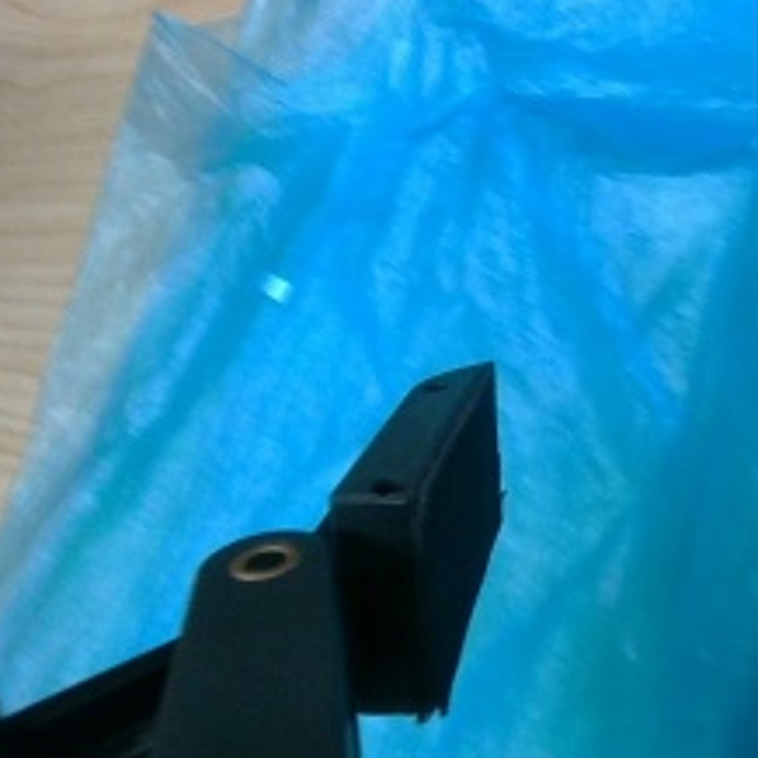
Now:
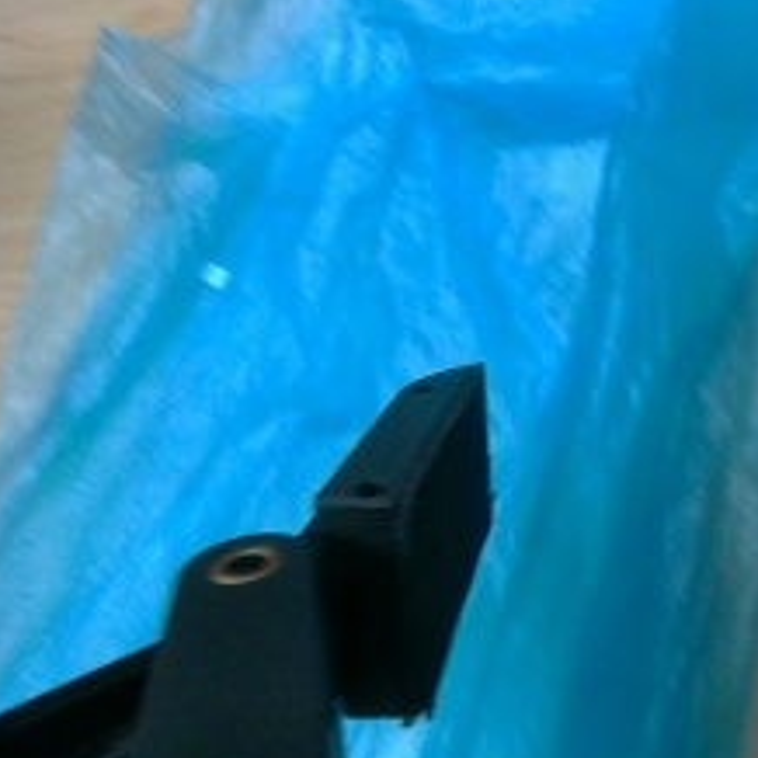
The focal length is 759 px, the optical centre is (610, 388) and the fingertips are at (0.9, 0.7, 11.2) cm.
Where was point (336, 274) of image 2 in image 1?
[414, 295]
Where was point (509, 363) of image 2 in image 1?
[618, 406]
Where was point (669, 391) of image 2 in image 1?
out of view
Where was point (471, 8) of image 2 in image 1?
[553, 14]
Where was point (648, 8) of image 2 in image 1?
[754, 29]
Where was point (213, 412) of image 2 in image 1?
[283, 439]
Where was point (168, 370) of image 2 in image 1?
[231, 390]
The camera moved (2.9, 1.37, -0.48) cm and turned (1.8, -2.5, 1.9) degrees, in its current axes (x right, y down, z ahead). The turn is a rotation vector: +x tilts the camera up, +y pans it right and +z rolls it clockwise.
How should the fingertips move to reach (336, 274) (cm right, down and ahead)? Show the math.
Match in image 1: (414, 295)
Lens distortion: small
Without the rotation = (414, 295) rotated by (-1.8, 2.5, -1.9) degrees = (447, 326)
Shift in x = 447 - 336 = 111 px
Pixels from centre = 447 - 610 = -163 px
Depth = (focal length * move right - pixels from centre * move ahead) / shift = (759 * 2.9 - (-163) * (-0.48)) / 111 = (2201.1 - 78.24) / 111 = 2122.86 / 111 = 19.1 cm
Right of the camera = (x - centre x) * depth / focal length = (336 - 610) * 19.1 / 759 = -6.9 cm
Down from the camera = (y - centre y) * depth / focal length = (274 - 388) * 19.1 / 759 = -2.9 cm
From the fingertips = (right, down, depth) - fingertips = (-6.9, -2.9, 19.1) - (0.9, 0.7, 11.2) = (-7.8, -3.6, 7.9) cm
Between the fingers? no
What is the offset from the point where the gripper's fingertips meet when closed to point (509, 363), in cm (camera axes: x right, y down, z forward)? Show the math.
Match in image 1: (618, 406)
Lens distortion: small
Without the rotation = (618, 406) rotated by (-1.8, 2.5, -1.9) degrees = (652, 429)
Shift in x = 652 - 509 = 143 px
Pixels from centre = 652 - 610 = 42 px
Depth = (focal length * move right - pixels from centre * move ahead) / shift = (759 * 2.9 - 42 * (-0.48)) / 143 = (2201.1 - (-20.16)) / 143 = 2221.26 / 143 = 15.5 cm
Right of the camera = (x - centre x) * depth / focal length = (509 - 610) * 15.5 / 759 = -2.1 cm
Down from the camera = (y - centre y) * depth / focal length = (363 - 388) * 15.5 / 759 = -0.5 cm
From the fingertips = (right, down, depth) - fingertips = (-2.1, -0.5, 15.5) - (0.9, 0.7, 11.2) = (-3.0, -1.2, 4.3) cm
Between the fingers? no
